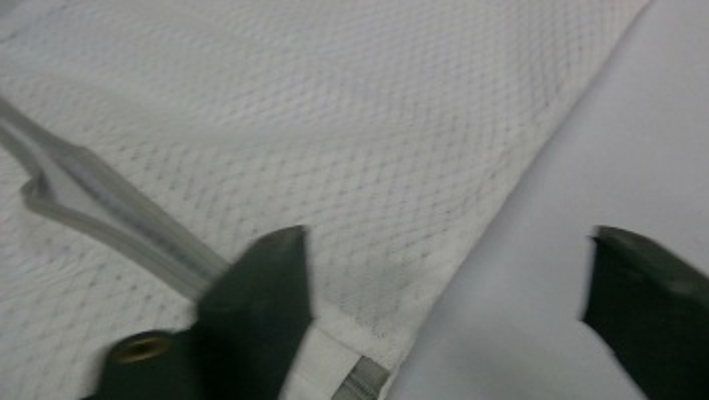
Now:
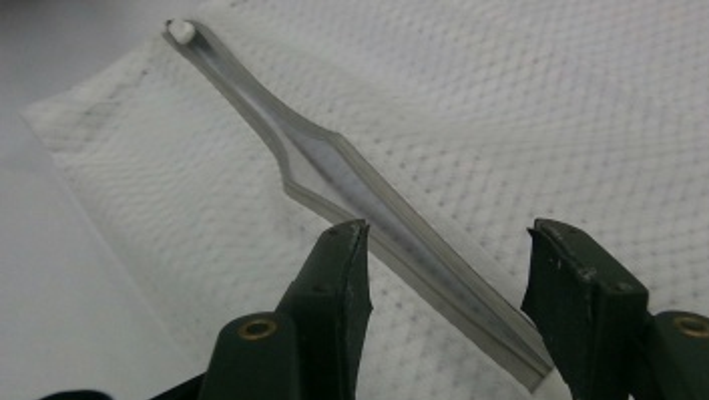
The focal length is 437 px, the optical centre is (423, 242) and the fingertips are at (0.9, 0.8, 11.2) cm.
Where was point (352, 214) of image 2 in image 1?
[105, 222]
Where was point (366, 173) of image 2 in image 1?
[110, 180]
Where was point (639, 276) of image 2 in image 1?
[361, 236]
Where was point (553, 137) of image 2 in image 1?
[307, 134]
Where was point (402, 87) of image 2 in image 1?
[173, 105]
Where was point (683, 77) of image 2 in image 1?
[424, 75]
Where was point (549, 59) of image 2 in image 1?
[308, 69]
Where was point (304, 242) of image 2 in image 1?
[54, 254]
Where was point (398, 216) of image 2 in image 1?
[145, 216]
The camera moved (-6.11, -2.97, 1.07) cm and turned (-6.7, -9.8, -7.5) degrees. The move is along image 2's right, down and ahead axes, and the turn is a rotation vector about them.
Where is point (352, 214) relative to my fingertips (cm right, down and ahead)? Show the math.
Match in image 1: (105, 222)
Lens distortion: small
Without the rotation = (105, 222) rotated by (6.7, 9.8, 7.5) degrees = (211, 141)
Shift in x = 211 - 352 = -141 px
Pixels from centre = 211 - 423 = -212 px
Depth = (focal length · move right - pixels from centre · move ahead) / shift = (437 · (-6.11) - (-212) · 1.07) / (-141) = (-2670.07 - (-226.84)) / (-141) = -2443.23 / (-141) = 17.3 cm
Right of the camera = (x - centre x) · depth / focal length = (352 - 423) · 17.3 / 437 = -2.8 cm
Down from the camera = (y - centre y) · depth / focal length = (214 - 242) · 17.3 / 437 = -1.1 cm
Offset = (right, down, depth) - fingertips = (-2.8, -1.1, 17.3) - (0.9, 0.8, 11.2) = (-3.7, -1.9, 6.1) cm
Is that point where the fingertips would close? no
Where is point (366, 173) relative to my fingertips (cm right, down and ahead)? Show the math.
Match in image 1: (110, 180)
Lens distortion: small
Without the rotation = (110, 180) rotated by (6.7, 9.8, 7.5) degrees = (218, 102)
Shift in x = 218 - 366 = -148 px
Pixels from centre = 218 - 423 = -205 px
Depth = (focal length · move right - pixels from centre · move ahead) / shift = (437 · (-6.11) - (-205) · 1.07) / (-148) = (-2670.07 - (-219.35)) / (-148) = -2450.72 / (-148) = 16.6 cm
Right of the camera = (x - centre x) · depth / focal length = (366 - 423) · 16.6 / 437 = -2.2 cm
Down from the camera = (y - centre y) · depth / focal length = (173 - 242) · 16.6 / 437 = -2.6 cm
Offset = (right, down, depth) - fingertips = (-2.2, -2.6, 16.6) - (0.9, 0.8, 11.2) = (-3.1, -3.4, 5.4) cm
Is that point where the fingertips would close? no
